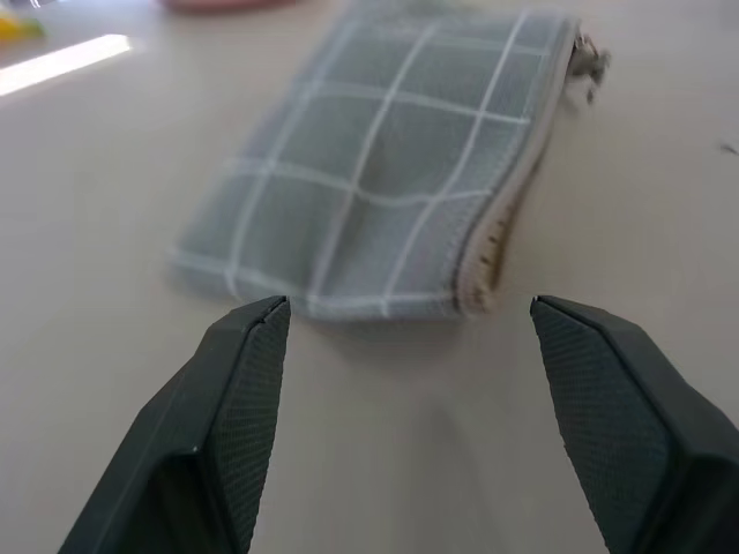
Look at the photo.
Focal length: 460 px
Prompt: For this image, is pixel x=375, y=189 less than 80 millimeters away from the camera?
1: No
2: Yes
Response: 1

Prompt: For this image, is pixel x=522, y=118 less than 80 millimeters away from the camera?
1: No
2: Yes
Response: 1

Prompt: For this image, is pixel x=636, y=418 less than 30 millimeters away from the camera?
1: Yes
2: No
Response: 2

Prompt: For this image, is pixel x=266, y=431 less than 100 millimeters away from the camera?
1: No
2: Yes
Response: 2

